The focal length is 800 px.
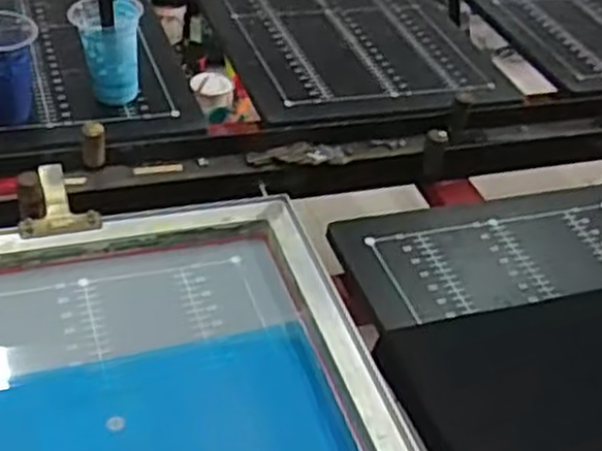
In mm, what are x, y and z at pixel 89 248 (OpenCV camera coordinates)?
(-219, 24, 817)

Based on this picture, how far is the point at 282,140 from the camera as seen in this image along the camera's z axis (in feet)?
3.440

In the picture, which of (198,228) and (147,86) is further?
(147,86)

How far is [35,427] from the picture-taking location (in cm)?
66.7

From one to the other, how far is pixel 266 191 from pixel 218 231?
0.089 metres

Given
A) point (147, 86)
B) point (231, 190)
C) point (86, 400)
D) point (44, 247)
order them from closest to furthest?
point (86, 400)
point (44, 247)
point (231, 190)
point (147, 86)

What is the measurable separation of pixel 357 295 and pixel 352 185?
0.157 meters

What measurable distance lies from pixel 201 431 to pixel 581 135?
83.9 centimetres

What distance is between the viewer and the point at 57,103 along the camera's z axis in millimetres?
1036

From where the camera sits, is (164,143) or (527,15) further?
(527,15)

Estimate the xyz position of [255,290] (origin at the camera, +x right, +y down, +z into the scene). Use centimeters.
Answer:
(-4.7, 6.7, 82.5)

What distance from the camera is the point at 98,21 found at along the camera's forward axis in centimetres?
98.7

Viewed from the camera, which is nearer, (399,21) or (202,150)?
(202,150)

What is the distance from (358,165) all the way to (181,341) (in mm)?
331

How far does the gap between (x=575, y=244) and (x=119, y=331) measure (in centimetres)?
55.1

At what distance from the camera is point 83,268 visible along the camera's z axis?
0.809 metres

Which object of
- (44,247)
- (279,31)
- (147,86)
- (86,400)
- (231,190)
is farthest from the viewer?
(279,31)

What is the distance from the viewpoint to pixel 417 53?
1.326 meters

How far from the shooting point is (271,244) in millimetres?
865

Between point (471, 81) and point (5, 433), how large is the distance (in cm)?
88.8

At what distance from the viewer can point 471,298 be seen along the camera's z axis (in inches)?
34.47

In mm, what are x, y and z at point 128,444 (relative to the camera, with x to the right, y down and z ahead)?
(-145, 184, 667)

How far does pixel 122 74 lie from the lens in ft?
3.373
